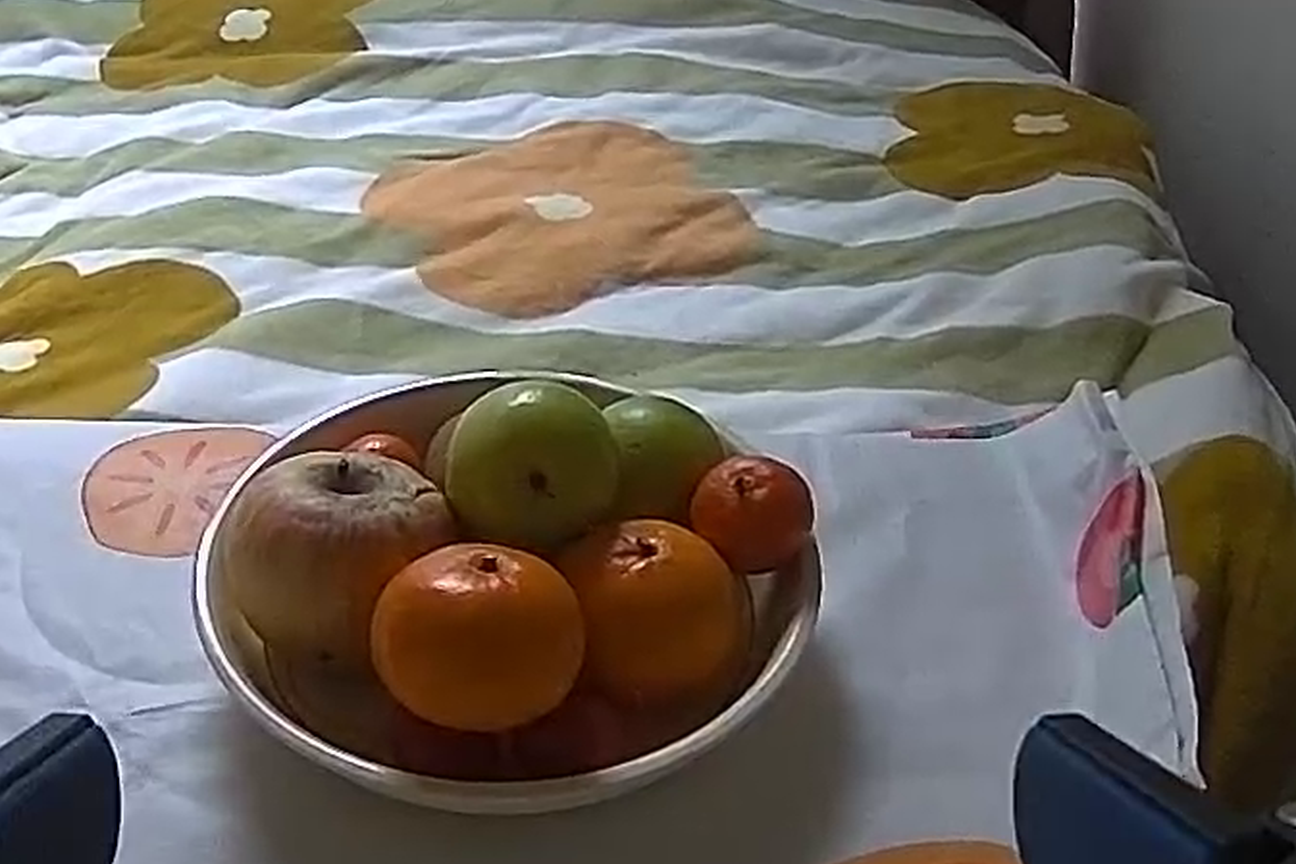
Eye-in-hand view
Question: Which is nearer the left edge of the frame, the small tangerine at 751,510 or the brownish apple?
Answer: the brownish apple

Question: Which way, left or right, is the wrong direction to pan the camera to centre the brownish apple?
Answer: right

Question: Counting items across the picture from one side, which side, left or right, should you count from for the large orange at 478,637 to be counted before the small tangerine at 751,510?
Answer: left

